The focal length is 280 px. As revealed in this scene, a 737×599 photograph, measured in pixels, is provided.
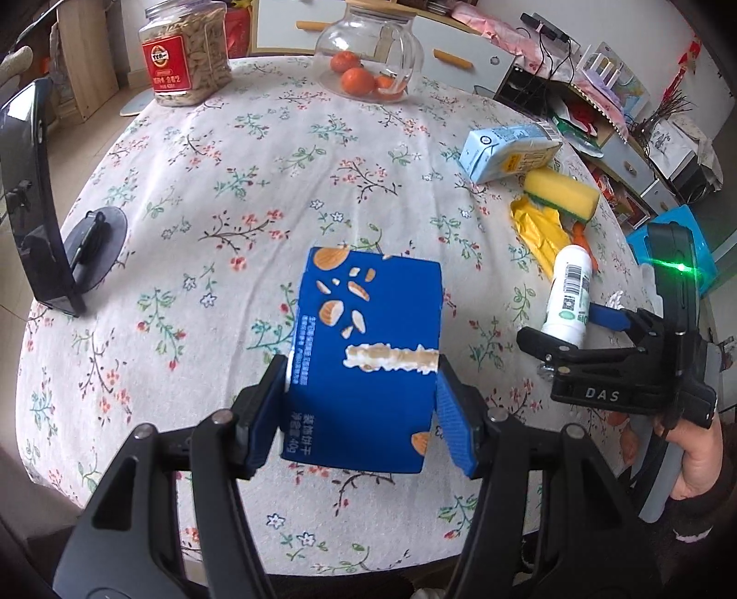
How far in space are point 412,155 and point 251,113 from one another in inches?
6.73

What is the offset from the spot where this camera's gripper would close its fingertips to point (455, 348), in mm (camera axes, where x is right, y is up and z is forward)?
(61, -1, 36)

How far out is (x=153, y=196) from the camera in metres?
0.18

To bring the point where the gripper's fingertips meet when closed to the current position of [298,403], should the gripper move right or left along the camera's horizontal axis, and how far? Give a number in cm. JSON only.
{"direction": "left", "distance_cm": 2.2}

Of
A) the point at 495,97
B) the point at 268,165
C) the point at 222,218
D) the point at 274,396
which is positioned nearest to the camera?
the point at 274,396

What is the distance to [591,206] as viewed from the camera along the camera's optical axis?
20.6cm

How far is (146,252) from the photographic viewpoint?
0.15 metres

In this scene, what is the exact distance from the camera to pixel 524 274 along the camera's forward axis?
0.21 metres

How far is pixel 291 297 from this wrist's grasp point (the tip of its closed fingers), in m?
0.06

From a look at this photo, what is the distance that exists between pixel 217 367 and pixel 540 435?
14.9 centimetres

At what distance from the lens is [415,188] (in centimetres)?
22.3

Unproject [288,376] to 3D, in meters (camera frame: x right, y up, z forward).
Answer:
(-0.026, -0.032, 0.100)

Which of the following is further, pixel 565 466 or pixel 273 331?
pixel 273 331

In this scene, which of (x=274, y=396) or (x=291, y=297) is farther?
(x=291, y=297)

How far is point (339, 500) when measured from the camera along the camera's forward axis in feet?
0.38

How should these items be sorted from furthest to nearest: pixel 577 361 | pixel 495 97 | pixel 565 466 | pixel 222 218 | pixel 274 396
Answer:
pixel 495 97 → pixel 222 218 → pixel 577 361 → pixel 274 396 → pixel 565 466

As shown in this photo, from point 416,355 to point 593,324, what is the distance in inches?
9.38

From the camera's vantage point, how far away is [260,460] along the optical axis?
69 millimetres

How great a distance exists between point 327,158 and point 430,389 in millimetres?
198

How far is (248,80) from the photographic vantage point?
27.3cm

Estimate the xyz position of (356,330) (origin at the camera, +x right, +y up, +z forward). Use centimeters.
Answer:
(-0.1, -1.5, 10.7)

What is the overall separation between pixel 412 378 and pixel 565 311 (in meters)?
0.14

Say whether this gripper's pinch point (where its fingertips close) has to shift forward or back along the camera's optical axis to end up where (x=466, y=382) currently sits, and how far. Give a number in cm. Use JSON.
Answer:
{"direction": "forward", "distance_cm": 2.7}

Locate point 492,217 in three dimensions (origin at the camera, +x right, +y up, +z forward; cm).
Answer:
(12.5, 6.7, 23.6)

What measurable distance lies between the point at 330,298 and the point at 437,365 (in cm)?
4.9

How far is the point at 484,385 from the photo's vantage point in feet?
0.52
